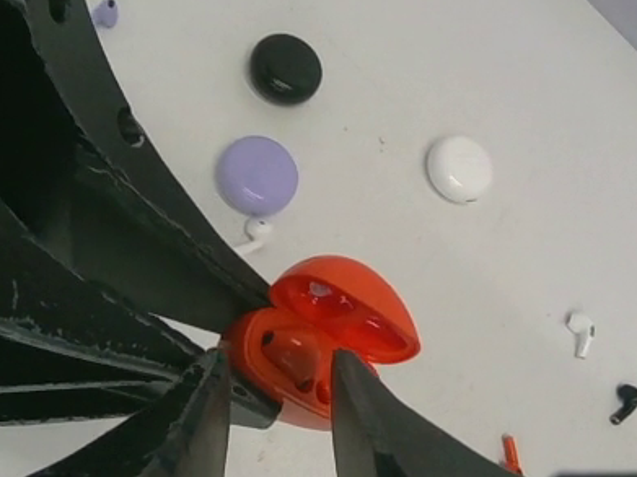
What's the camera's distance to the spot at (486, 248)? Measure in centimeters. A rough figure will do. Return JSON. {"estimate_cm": 45}
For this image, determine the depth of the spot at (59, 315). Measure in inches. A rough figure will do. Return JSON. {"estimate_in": 5}
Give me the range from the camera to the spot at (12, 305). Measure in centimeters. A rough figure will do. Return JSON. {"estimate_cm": 11}
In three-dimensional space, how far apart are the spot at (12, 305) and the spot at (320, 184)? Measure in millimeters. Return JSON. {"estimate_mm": 320}
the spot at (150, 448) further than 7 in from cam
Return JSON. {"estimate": false}
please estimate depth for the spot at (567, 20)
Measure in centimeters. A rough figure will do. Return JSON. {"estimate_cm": 58}
